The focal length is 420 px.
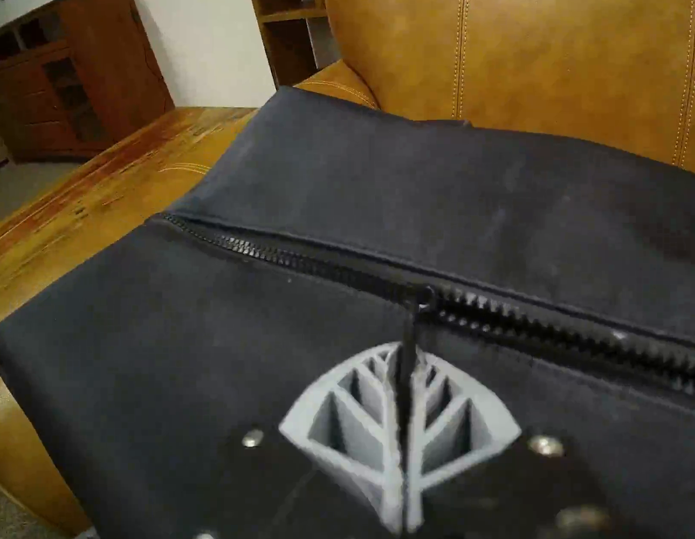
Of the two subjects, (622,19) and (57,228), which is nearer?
(622,19)

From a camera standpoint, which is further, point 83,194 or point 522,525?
point 83,194

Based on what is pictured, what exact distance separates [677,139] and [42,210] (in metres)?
1.295

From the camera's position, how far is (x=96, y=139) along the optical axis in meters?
2.374

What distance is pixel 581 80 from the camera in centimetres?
44.8

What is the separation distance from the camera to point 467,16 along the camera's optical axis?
1.631 feet

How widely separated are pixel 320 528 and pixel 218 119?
4.408ft

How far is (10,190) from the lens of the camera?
8.483 feet

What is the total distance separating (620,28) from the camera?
0.410 meters

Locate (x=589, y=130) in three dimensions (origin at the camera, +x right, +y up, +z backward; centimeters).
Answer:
(29.4, 17.0, -46.1)

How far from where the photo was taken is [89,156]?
2.435 m

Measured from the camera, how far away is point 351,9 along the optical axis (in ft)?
2.017

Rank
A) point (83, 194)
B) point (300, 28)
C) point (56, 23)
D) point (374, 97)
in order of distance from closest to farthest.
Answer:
point (374, 97)
point (83, 194)
point (300, 28)
point (56, 23)

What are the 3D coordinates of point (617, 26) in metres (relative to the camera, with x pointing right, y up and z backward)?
(0.313, 0.285, -0.410)

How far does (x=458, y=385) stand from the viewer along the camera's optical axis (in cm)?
9.2

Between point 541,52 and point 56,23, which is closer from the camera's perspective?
point 541,52

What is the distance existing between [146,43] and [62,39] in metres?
0.450

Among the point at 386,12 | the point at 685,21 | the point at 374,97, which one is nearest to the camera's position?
the point at 685,21

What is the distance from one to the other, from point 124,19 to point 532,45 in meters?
2.356

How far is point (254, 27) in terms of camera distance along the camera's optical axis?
1879mm

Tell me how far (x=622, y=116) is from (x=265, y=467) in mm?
545

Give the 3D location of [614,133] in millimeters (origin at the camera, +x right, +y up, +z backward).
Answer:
(322, 163, -449)

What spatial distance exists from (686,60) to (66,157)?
10.883 feet
